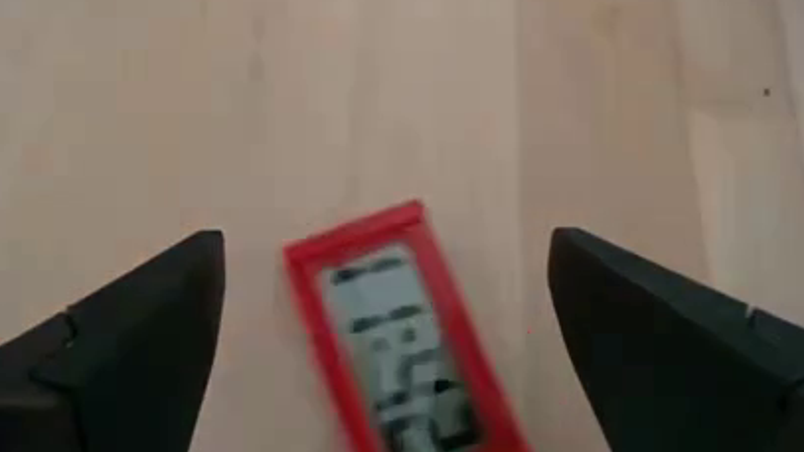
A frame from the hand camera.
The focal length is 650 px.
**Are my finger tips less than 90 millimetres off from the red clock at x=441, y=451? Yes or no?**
yes

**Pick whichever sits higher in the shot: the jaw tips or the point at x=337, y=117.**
the point at x=337, y=117

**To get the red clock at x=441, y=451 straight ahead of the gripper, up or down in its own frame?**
down

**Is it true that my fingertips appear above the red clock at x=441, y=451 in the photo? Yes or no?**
yes

